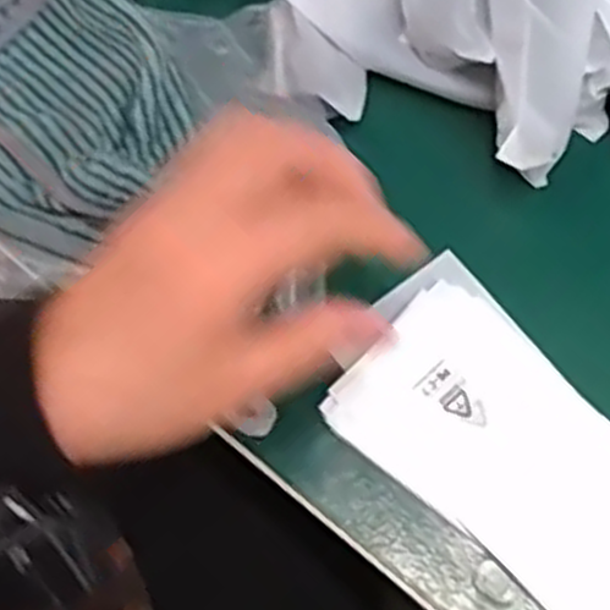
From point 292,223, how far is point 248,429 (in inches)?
4.36

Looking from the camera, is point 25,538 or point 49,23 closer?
point 25,538

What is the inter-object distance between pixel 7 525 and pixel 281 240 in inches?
5.07

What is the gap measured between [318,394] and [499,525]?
9.0 cm

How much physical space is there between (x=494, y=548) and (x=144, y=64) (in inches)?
10.15

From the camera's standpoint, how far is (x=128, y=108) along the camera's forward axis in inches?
17.71

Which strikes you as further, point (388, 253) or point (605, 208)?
point (605, 208)

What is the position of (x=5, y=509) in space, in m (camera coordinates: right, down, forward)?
(-0.095, 0.066, 0.335)

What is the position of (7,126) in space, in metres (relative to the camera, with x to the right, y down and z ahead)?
(-0.126, -0.077, 0.447)

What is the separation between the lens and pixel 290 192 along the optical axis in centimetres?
31.6

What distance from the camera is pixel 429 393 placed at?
0.397m

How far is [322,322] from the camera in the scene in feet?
1.076

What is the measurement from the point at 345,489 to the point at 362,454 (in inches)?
0.61

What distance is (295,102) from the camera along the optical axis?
1.450 ft

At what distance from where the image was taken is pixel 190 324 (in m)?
0.307

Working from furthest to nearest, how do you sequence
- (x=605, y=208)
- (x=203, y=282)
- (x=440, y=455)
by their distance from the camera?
(x=605, y=208)
(x=440, y=455)
(x=203, y=282)

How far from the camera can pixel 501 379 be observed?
0.398 meters

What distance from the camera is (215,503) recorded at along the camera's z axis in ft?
1.684

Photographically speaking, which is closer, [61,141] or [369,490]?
[369,490]

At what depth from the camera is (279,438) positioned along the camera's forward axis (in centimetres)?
39.9

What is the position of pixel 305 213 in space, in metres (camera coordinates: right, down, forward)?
(0.001, -0.029, 0.317)

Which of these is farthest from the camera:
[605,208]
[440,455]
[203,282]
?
[605,208]

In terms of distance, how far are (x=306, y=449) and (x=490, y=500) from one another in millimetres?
77
